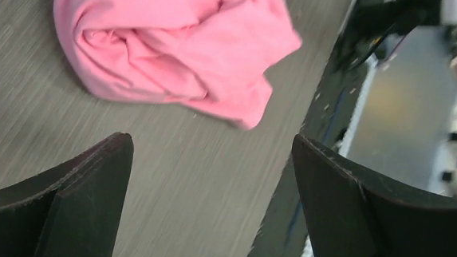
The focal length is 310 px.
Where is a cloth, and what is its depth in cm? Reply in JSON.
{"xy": [159, 29], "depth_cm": 28.7}
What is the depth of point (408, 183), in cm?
70.9
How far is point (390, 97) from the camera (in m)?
0.671
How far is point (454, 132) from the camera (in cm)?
87.1
